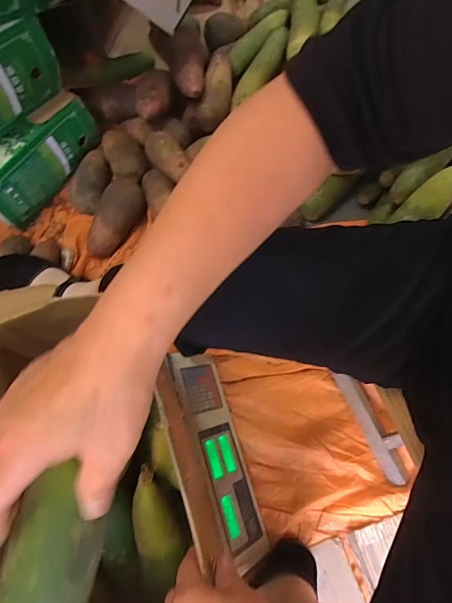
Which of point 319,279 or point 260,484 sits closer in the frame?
point 319,279

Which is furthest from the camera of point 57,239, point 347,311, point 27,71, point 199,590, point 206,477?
point 57,239

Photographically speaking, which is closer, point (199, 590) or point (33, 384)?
point (33, 384)

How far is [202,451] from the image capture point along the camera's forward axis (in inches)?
22.09

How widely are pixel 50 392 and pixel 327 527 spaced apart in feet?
1.918

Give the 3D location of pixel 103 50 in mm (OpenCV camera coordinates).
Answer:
(-302, -618, 889)

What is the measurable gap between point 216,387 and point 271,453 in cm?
14.7

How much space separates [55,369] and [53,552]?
11.0cm

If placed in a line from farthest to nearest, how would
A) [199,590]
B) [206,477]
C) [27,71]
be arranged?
[27,71], [206,477], [199,590]

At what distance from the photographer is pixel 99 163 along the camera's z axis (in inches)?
29.80

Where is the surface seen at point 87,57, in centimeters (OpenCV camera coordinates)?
(-33.5, -59.1, 87.5)

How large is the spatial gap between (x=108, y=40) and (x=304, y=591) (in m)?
1.176

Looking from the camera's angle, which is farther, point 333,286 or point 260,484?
point 260,484

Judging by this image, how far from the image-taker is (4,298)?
0.351 m

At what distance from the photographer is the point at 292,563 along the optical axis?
0.529 m

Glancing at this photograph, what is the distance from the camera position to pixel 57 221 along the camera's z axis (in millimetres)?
766

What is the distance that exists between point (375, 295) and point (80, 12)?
2.972 feet

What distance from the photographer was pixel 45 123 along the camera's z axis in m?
0.674

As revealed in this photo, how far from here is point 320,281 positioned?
36.6 centimetres

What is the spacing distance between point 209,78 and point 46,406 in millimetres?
753

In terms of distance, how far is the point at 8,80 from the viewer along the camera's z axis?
58.9cm

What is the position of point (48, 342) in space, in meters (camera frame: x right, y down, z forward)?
(-0.185, 0.042, 0.375)

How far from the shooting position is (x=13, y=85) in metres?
0.599
